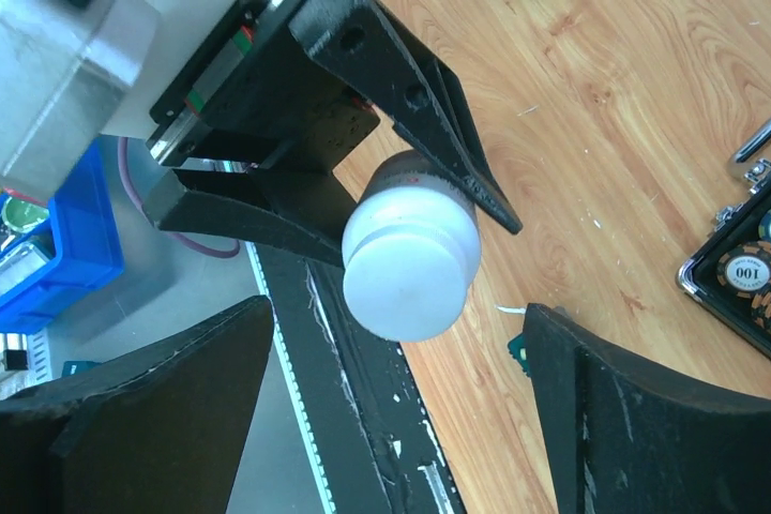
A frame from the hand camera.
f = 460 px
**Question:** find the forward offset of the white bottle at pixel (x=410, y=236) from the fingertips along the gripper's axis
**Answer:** 0.009 m

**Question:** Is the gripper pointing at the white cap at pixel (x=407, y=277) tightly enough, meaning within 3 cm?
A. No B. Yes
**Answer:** B

